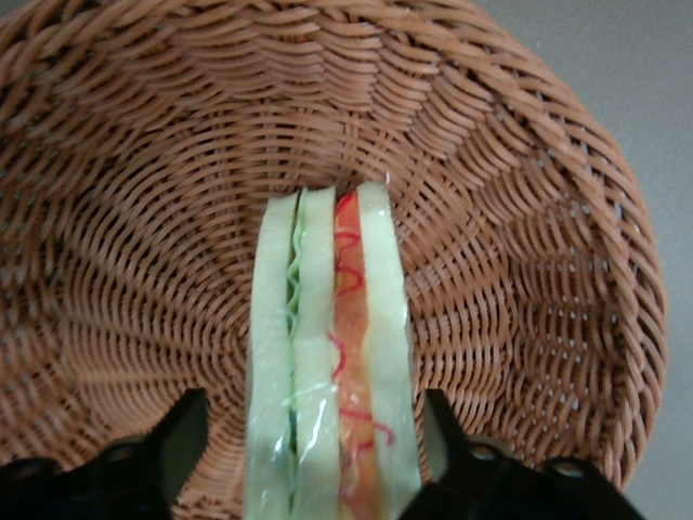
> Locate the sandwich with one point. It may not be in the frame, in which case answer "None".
x=330, y=358
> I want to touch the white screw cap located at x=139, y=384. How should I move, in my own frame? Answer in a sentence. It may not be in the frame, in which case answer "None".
None
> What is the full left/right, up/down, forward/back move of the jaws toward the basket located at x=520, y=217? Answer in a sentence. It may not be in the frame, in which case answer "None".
The move is 0.079 m right, 0.070 m up and 0.012 m forward.
